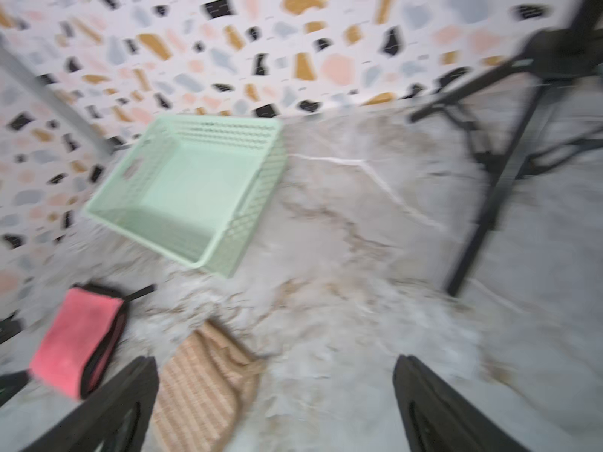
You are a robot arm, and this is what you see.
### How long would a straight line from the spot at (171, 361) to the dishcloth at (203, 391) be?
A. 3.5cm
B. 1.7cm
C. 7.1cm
C. 7.1cm

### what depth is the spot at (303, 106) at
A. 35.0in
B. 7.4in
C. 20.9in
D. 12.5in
C. 20.9in

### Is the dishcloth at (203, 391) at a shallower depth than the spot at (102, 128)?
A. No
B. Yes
B. Yes

